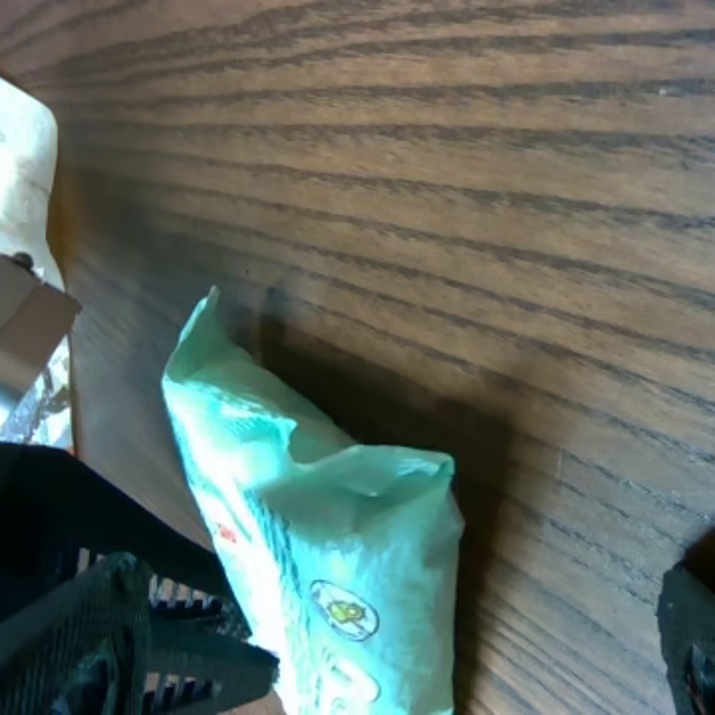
Compared with the jaws, is the teal pack on the left or the right?
=> Left.
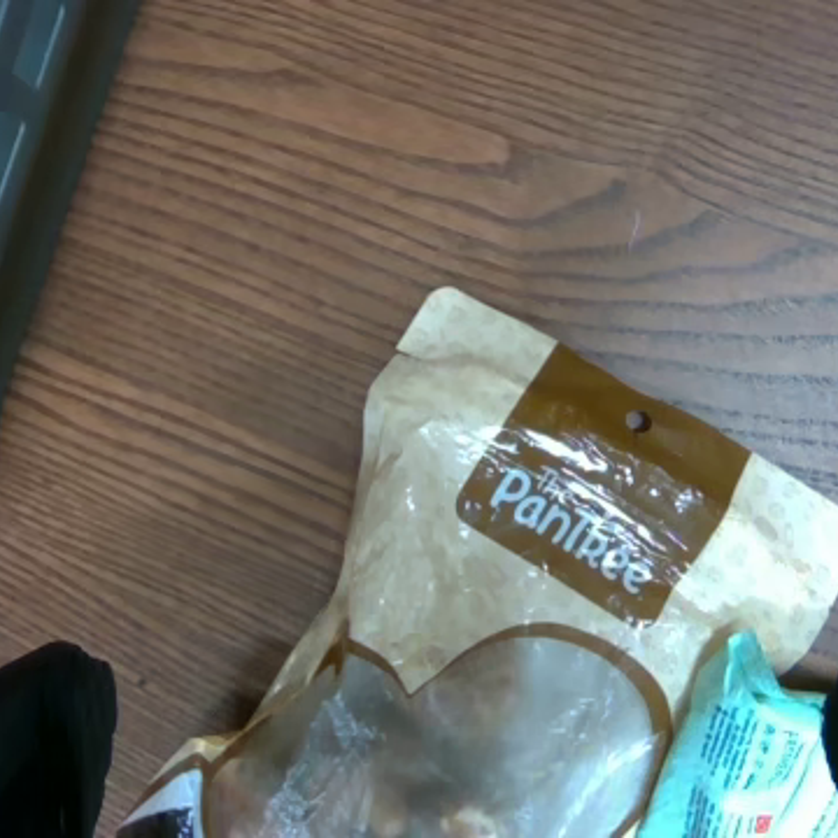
Compared with the jaws, is the teal packet on the left or the right?
=> Right.
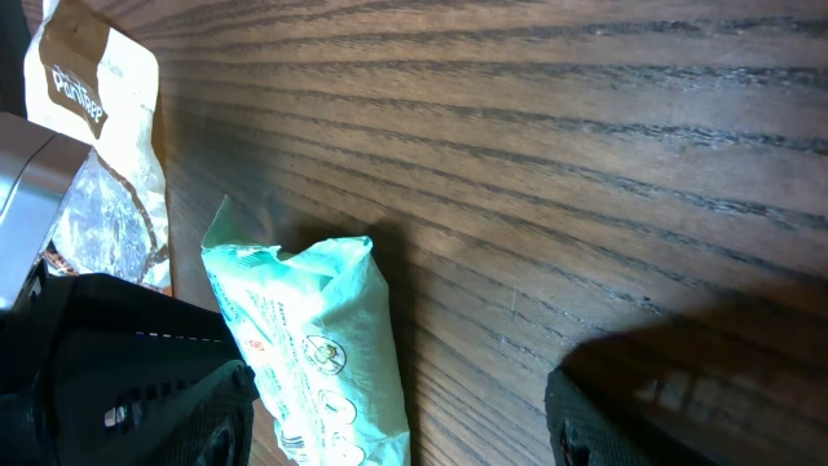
Compared with the jaws, is the teal pack on the left or the right?
=> Left.
